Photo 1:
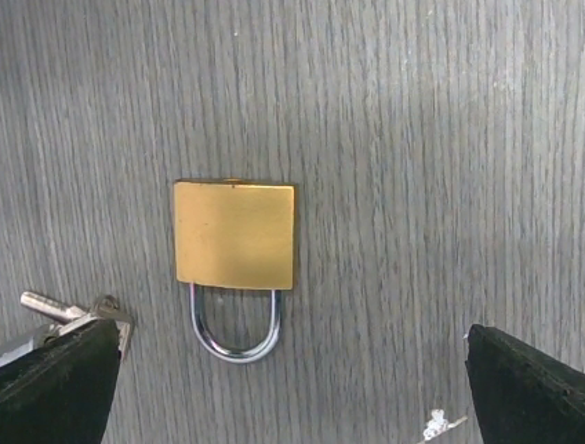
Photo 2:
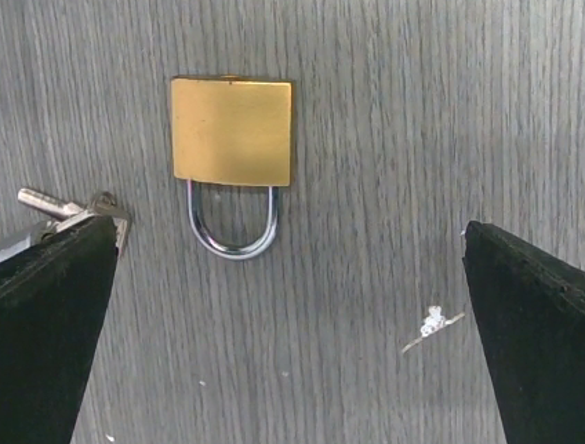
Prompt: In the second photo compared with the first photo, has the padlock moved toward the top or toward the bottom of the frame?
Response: toward the top

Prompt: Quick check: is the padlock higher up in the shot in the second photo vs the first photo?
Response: yes

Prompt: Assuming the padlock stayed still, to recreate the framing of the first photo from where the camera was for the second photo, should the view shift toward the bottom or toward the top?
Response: toward the top

